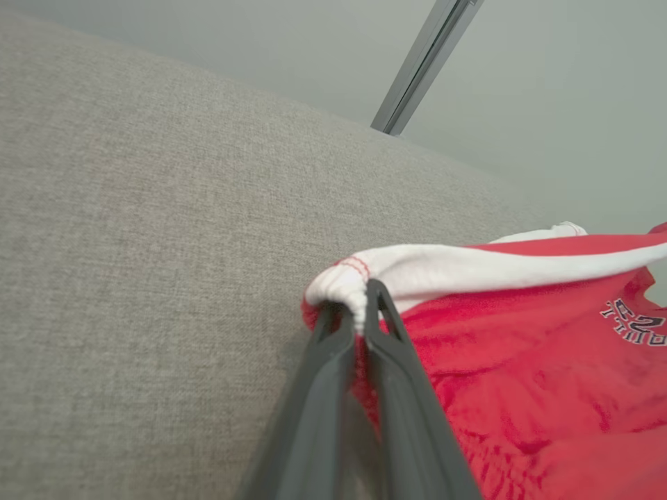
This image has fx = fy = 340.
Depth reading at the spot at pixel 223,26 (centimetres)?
Roughly 48.3 cm.
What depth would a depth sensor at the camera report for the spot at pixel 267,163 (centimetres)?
That's 19.7 cm.
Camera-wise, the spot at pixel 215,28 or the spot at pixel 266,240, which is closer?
Going with the spot at pixel 266,240.
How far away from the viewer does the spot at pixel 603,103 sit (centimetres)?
Approximately 62.0 cm.
